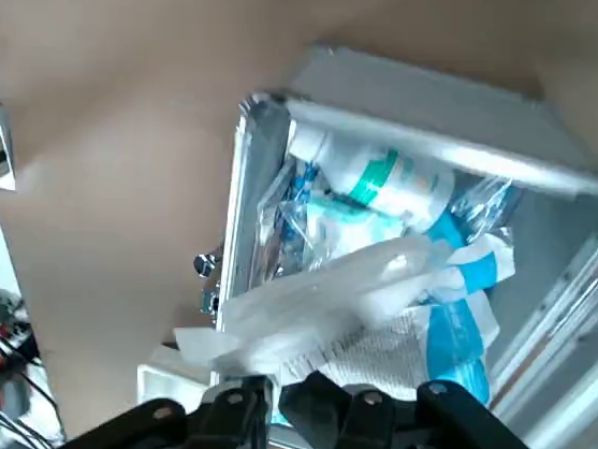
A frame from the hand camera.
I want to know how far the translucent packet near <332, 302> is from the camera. approx. 4.9 inches
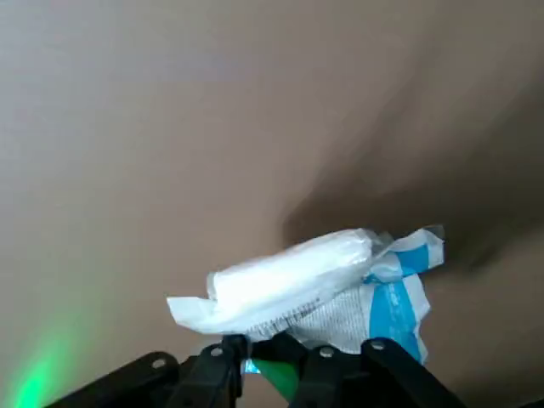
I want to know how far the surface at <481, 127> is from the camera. approx. 4.7 inches
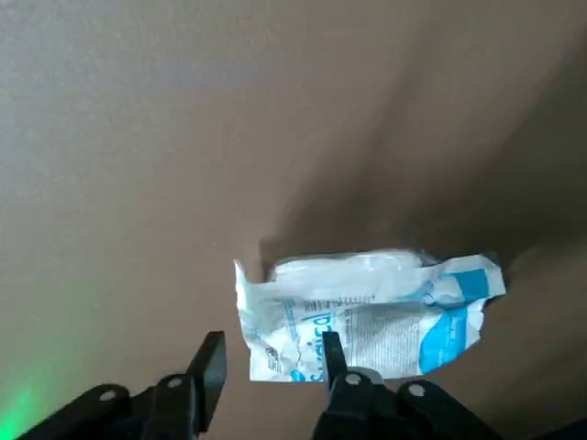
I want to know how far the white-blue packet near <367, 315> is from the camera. approx. 6.2 inches
